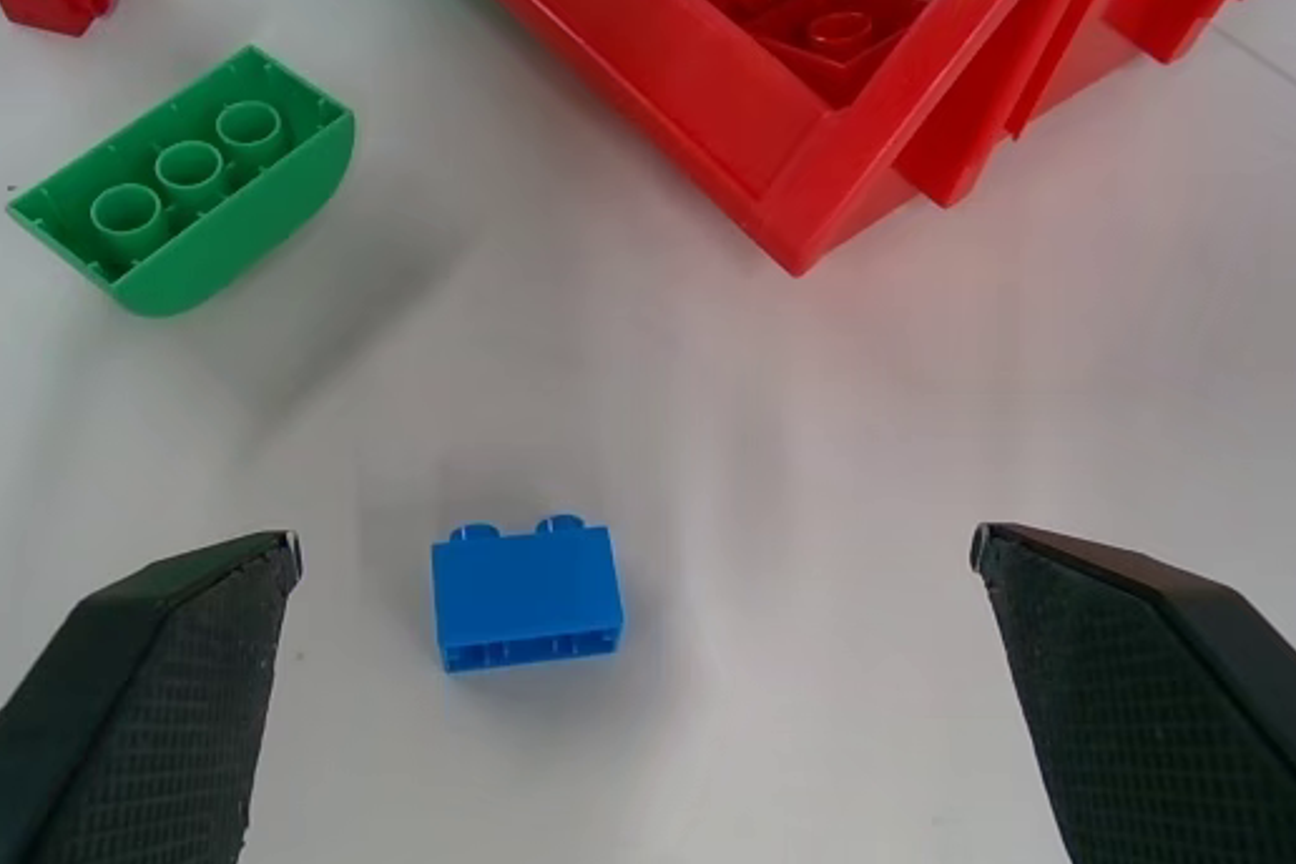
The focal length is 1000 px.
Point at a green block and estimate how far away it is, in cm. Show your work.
Location: (217, 177)
Endpoints: (81, 268), (335, 102)
Apparent size = √((335 - 81)² + (268 - 102)²) = 303 px
Actual size ≈ 6.0 cm
Distance = focal length · actual size / apparent size = 1000 · 6.0 / 303 = 19.8 cm
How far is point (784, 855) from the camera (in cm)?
17.0
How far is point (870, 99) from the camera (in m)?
0.18
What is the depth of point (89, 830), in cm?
6.0
